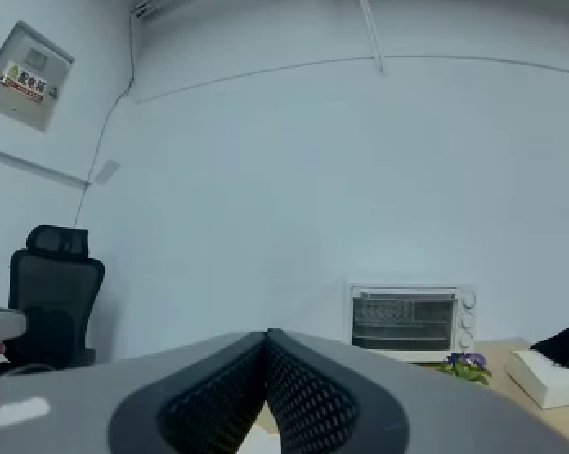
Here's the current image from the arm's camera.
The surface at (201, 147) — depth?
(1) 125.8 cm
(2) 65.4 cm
1
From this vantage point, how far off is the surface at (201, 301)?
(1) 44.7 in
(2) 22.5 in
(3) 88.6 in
1
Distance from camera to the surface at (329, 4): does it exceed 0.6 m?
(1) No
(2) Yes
2
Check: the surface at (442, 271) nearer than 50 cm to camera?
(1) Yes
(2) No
2
